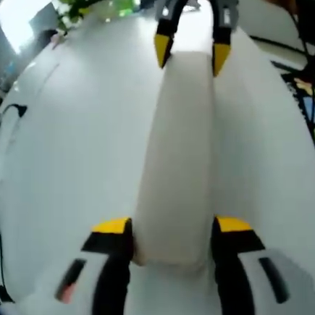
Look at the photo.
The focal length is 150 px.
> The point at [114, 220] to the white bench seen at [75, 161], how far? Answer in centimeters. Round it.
11
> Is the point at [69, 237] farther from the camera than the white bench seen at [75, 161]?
nope
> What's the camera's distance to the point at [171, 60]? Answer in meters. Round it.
0.16
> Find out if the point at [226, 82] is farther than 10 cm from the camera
yep
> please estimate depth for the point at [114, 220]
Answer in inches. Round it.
4
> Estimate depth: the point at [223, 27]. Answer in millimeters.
114
